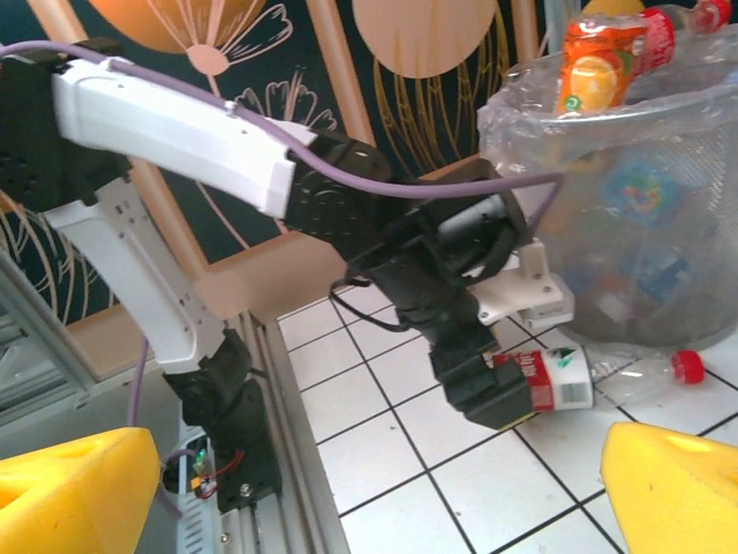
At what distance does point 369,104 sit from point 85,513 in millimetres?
780

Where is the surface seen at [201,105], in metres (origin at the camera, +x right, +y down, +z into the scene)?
(-0.118, -0.124, 0.318)

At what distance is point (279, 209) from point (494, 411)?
23.6cm

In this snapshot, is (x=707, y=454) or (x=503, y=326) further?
(x=503, y=326)

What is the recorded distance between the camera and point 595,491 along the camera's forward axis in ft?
1.292

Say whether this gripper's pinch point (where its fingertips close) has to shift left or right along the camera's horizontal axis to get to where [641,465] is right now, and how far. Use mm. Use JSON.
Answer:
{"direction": "right", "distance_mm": 47}

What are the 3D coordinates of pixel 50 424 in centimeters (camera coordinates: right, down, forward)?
(-50.9, 22.7, 72.0)

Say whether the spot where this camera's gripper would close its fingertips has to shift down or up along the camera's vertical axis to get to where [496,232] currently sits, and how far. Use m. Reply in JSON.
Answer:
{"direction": "up", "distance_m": 0.069}

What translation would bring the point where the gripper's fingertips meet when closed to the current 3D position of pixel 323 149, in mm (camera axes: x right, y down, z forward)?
(-34, -129, 233)

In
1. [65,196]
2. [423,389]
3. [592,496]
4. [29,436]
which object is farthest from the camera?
[29,436]

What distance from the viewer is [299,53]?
2.314ft

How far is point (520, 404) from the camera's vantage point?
0.375 m

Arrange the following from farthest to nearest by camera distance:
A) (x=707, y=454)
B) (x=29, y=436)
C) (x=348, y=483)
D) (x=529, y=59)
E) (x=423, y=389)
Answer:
1. (x=529, y=59)
2. (x=29, y=436)
3. (x=423, y=389)
4. (x=348, y=483)
5. (x=707, y=454)

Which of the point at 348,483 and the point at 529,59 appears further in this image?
the point at 529,59

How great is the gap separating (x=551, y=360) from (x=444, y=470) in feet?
0.500

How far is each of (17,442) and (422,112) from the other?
0.854 metres

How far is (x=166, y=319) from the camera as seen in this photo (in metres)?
0.445

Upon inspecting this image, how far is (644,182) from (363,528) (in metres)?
0.399

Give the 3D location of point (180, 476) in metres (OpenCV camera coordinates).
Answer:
(-0.229, 0.236, 0.550)

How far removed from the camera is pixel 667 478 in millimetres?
74

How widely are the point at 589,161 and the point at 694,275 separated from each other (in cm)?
16.3

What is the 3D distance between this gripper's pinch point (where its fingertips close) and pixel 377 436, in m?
0.444

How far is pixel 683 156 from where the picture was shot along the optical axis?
1.184 feet

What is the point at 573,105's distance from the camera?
15.83 inches

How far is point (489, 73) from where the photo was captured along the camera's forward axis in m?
0.822

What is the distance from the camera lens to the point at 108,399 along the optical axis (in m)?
0.727

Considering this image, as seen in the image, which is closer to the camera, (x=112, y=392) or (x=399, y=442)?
(x=399, y=442)
